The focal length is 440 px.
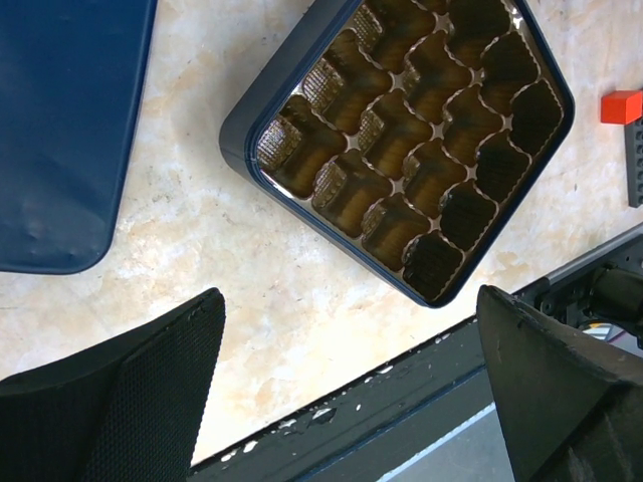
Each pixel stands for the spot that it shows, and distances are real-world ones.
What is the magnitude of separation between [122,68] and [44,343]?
15.6 cm

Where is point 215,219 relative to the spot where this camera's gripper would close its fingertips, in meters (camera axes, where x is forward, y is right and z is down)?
(0.123, -0.075, -0.033)

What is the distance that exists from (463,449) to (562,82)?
1.234 ft

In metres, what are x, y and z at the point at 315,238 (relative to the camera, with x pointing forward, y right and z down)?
(0.307, -0.004, -0.002)

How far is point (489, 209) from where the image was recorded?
307 mm

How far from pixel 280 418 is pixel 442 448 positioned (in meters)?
0.201

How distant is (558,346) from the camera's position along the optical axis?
0.088m

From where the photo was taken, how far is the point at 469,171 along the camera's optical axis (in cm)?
28.4

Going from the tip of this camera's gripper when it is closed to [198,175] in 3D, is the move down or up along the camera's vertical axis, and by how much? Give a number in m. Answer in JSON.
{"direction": "up", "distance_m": 0.058}

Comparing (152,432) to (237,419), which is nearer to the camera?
(152,432)

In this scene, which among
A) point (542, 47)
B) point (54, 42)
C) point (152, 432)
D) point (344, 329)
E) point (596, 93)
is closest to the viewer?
point (152, 432)

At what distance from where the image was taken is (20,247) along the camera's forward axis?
22.4 cm

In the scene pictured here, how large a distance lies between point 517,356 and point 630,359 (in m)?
0.030

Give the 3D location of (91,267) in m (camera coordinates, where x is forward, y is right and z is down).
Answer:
(0.250, -0.128, 0.015)

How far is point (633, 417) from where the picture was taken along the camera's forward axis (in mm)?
63

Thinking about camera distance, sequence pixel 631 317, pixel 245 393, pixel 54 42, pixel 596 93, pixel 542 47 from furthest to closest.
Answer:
1. pixel 631 317
2. pixel 596 93
3. pixel 245 393
4. pixel 542 47
5. pixel 54 42

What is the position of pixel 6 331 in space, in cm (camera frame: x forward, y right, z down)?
(24.1, -16.8, 4.9)

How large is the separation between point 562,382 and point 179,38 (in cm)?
23.7

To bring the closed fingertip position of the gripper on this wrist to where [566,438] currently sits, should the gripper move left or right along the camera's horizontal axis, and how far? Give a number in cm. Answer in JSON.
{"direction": "right", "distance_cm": 3.9}

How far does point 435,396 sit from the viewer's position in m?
0.415

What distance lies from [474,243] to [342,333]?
0.124 metres

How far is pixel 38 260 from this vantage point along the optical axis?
0.229 metres

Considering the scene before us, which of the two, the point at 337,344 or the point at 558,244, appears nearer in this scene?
the point at 337,344

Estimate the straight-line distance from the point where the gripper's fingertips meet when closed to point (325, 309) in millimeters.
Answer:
183

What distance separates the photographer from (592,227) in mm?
455

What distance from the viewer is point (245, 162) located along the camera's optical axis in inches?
8.38
